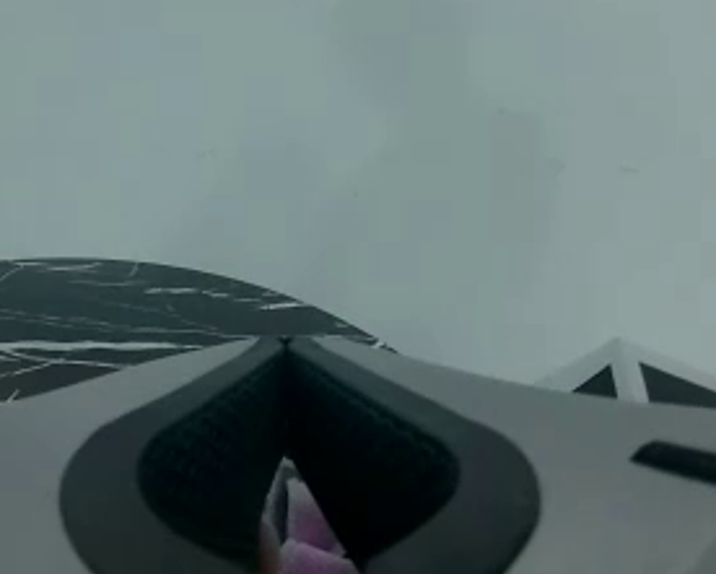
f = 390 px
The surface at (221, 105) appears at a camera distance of 0.721 m.
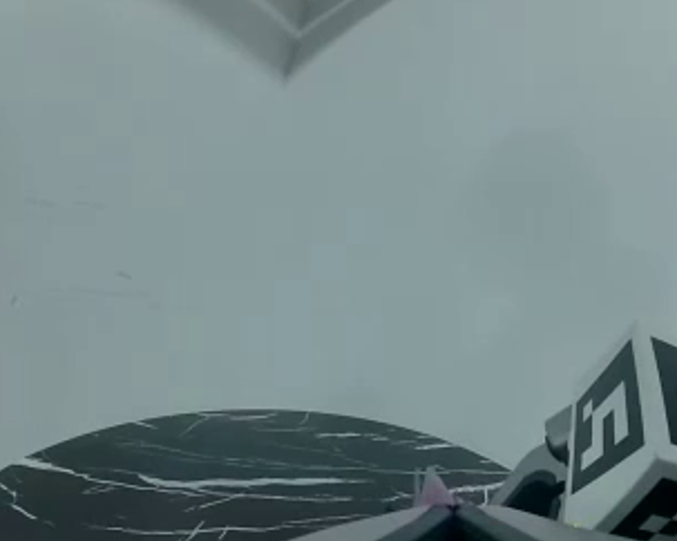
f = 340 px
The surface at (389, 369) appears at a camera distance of 0.811 m.
